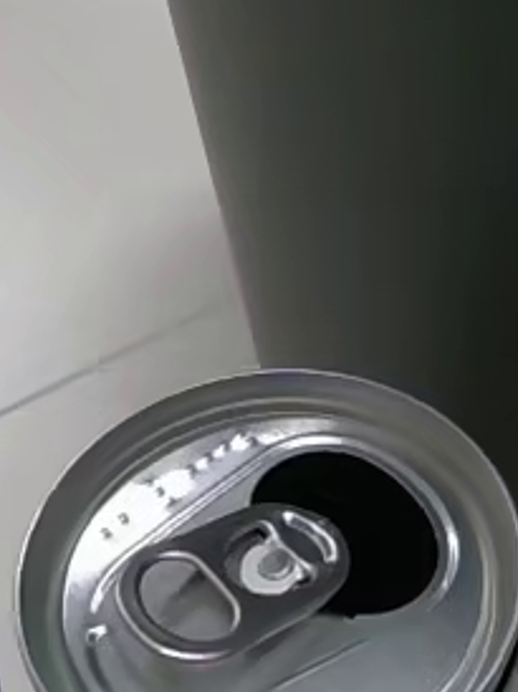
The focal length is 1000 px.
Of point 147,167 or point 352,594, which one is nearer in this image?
point 352,594

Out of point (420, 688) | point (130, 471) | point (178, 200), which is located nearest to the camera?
point (420, 688)

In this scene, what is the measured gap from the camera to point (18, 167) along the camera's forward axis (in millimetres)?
348

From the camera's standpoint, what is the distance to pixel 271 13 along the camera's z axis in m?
0.117

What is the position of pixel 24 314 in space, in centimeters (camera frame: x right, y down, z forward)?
(-6.6, -0.9, 29.3)

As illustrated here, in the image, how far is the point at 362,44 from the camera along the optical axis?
0.110 metres

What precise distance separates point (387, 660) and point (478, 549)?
1.6 cm

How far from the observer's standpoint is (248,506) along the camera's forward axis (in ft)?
0.354

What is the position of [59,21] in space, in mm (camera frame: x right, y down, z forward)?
(-81, -134, 424)

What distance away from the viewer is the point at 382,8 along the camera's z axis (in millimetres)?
105

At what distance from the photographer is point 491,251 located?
120mm

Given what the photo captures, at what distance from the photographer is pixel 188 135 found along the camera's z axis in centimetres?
35.6

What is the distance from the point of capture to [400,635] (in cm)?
9.6

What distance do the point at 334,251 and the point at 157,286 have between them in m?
0.164

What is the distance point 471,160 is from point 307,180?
0.090 feet

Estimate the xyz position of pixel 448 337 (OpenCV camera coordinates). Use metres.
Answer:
(0.026, -0.001, 0.136)

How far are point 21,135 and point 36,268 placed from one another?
7.7 cm

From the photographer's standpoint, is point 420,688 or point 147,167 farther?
point 147,167

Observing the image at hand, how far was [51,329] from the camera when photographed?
288mm

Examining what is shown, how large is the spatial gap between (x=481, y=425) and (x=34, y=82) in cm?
29.4

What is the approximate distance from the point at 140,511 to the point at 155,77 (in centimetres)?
30.4

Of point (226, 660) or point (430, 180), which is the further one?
point (430, 180)

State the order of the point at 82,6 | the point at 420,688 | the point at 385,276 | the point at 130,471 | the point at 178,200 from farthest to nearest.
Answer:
1. the point at 82,6
2. the point at 178,200
3. the point at 385,276
4. the point at 130,471
5. the point at 420,688
